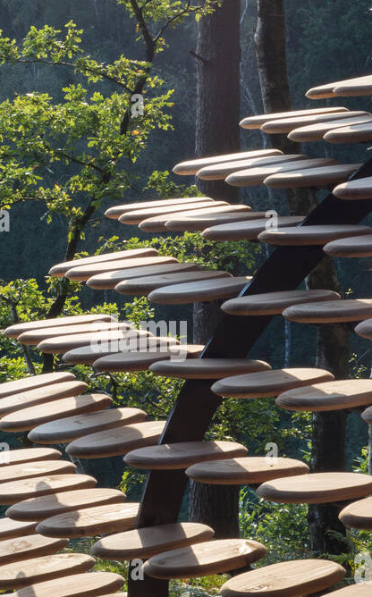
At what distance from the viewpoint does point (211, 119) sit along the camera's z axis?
11374 millimetres

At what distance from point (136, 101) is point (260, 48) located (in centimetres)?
190

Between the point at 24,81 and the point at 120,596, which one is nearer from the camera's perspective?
the point at 120,596

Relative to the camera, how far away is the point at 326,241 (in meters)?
2.52

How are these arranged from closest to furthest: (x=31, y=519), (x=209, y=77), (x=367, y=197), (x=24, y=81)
(x=367, y=197) < (x=31, y=519) < (x=209, y=77) < (x=24, y=81)

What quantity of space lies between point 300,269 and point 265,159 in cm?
62

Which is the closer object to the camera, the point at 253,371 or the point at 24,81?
the point at 253,371

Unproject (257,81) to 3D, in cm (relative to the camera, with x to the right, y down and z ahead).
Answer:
(240, -734, 3615)

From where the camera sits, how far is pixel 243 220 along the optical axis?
3.04 metres

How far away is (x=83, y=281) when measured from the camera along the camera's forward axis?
11.2 ft

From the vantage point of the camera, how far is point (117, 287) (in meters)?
3.00

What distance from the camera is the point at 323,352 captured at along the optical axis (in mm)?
9023

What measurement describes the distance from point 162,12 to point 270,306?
9.06 meters

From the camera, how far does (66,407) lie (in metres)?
3.13

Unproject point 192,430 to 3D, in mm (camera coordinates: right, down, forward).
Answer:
(19, 368, 2882)

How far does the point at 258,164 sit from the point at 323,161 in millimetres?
251

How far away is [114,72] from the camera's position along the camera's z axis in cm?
1096

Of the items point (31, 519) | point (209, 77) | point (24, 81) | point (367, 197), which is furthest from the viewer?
point (24, 81)

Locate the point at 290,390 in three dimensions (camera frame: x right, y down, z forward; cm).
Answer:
(22, 20, 221)

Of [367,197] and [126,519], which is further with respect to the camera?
[126,519]

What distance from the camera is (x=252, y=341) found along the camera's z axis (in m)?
2.86

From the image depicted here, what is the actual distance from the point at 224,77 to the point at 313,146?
64.2ft

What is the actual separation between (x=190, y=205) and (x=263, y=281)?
89 cm
